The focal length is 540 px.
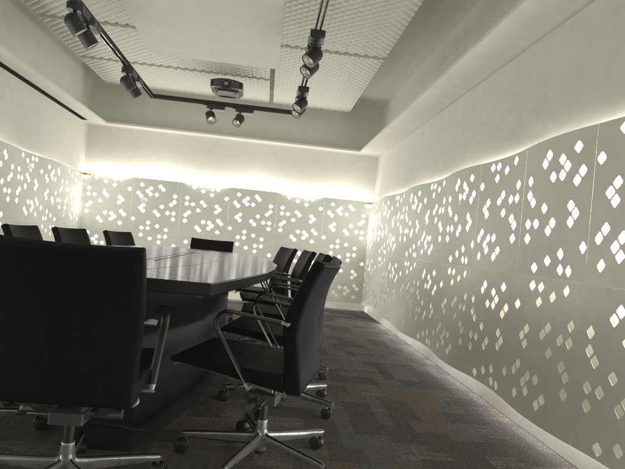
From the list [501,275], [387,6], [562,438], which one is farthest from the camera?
[387,6]

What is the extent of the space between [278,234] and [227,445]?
4.80 m

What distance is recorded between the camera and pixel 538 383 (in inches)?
96.1

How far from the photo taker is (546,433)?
248 cm

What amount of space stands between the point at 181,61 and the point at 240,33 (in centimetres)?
204

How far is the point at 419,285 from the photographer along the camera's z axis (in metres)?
4.43

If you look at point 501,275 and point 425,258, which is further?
point 425,258

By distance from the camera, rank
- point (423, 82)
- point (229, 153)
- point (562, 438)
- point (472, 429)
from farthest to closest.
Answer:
point (229, 153), point (423, 82), point (472, 429), point (562, 438)

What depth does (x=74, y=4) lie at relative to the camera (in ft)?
10.2

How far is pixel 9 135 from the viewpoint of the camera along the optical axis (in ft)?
15.7

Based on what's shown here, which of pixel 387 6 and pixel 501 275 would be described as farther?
pixel 387 6

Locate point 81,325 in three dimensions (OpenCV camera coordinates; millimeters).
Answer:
(-628, 248, 1471)

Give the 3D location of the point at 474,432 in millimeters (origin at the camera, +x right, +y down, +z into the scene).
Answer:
(765, 932, 2554)

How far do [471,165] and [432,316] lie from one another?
1148 mm

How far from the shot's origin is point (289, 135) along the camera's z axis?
700 centimetres

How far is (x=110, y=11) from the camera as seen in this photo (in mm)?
4312

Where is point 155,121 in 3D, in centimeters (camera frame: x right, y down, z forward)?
(-199, -143, 685)

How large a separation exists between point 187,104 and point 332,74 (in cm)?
236

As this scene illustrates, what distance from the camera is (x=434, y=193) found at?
14.9ft

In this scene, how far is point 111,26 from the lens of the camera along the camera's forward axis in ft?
15.2

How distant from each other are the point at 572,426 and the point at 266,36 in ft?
9.40

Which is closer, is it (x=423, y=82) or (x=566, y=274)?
(x=566, y=274)

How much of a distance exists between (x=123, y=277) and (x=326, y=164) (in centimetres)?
571
